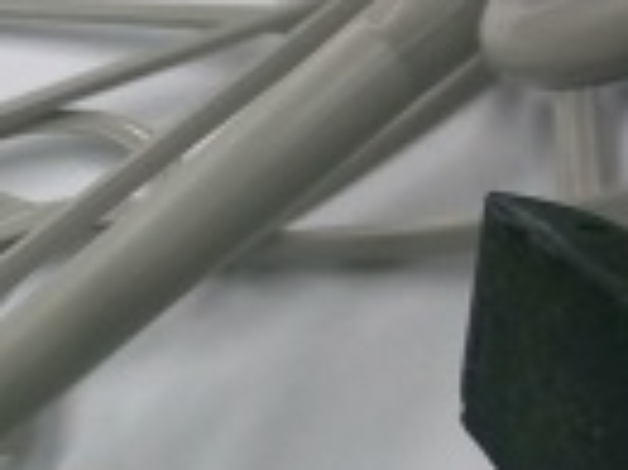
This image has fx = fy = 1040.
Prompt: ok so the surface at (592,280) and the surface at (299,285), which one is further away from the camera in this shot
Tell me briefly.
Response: The farther one is the surface at (299,285).

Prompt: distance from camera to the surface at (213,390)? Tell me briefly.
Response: Approximately 26.7 centimetres.

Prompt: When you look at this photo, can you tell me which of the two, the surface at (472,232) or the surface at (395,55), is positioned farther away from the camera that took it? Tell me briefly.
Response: The surface at (472,232) is deeper.

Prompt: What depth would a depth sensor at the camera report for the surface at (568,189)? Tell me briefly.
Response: That's 27.2 centimetres.

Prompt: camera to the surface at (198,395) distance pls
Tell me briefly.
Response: I'd say 26.7 centimetres.

